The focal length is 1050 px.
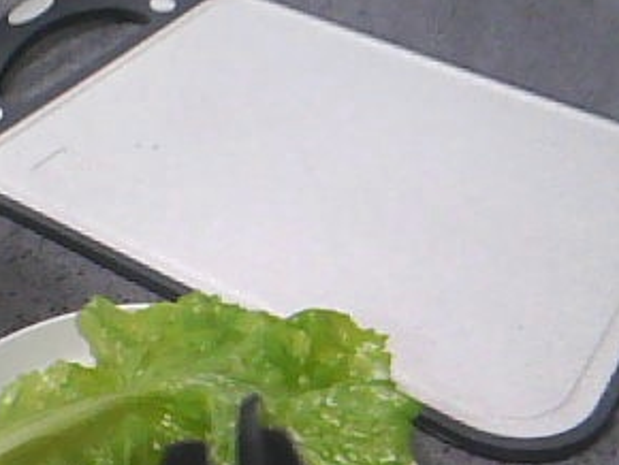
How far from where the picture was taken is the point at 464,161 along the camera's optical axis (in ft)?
1.75

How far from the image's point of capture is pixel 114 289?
0.45 meters

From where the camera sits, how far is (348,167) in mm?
521

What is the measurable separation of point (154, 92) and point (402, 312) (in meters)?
0.20

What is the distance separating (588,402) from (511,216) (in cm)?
11.4

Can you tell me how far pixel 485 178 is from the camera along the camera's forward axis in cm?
52.4

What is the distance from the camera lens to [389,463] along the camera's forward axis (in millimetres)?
339

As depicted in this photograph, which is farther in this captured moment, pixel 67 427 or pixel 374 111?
pixel 374 111

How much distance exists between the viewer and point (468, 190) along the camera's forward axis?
1.688ft

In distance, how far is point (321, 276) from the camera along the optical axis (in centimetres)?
45.5

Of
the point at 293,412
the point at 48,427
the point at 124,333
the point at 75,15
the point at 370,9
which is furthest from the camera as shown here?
the point at 370,9

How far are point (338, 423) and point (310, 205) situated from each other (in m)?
0.17

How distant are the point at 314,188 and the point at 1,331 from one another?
16.6cm

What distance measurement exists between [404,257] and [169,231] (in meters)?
0.10

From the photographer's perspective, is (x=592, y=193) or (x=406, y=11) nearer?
(x=592, y=193)

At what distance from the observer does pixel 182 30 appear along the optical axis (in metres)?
0.61

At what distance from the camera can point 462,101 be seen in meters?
0.58

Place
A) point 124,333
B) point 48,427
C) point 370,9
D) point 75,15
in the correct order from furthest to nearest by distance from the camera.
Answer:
1. point 370,9
2. point 75,15
3. point 124,333
4. point 48,427

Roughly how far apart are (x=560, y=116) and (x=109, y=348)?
31.0cm

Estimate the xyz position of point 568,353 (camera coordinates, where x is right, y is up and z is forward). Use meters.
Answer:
(0.103, -0.048, 0.435)

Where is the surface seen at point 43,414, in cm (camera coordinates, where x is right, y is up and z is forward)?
(-8.4, -5.8, 32.8)

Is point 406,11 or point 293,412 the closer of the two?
point 293,412

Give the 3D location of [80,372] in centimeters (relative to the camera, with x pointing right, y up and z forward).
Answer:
(-7.8, -4.8, 35.3)
